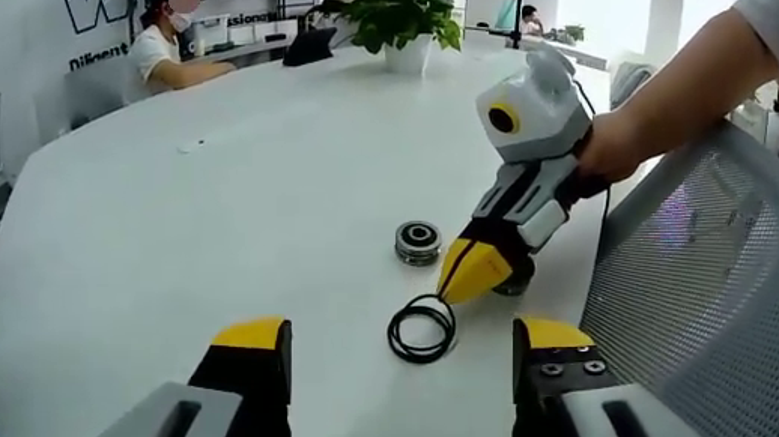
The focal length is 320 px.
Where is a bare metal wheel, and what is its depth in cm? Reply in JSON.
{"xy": [420, 245], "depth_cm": 27.0}
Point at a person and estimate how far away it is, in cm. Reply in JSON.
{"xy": [164, 53], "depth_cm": 81.9}
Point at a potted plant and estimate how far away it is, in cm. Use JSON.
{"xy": [397, 15], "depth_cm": 79.0}
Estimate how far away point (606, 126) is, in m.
0.230
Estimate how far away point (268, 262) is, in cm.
26.2
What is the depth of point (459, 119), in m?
0.601
